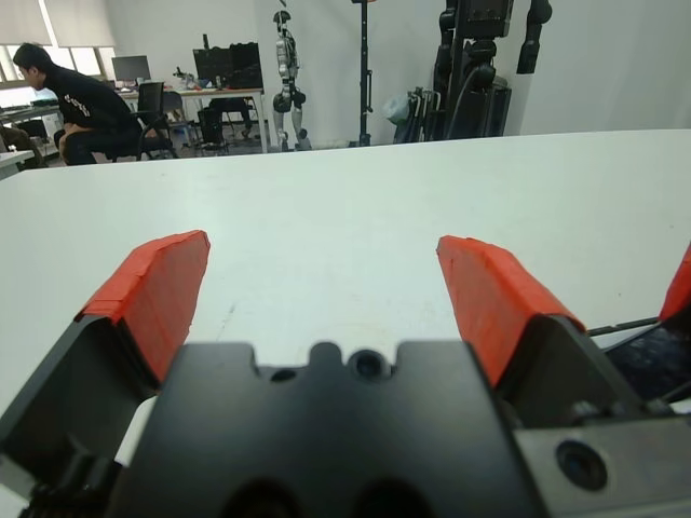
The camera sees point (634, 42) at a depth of one hundred seventy centimetres.
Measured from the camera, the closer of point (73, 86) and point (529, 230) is point (529, 230).
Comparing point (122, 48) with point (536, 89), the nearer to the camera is point (536, 89).
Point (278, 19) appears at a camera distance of two hundred thirty-eight centimetres.
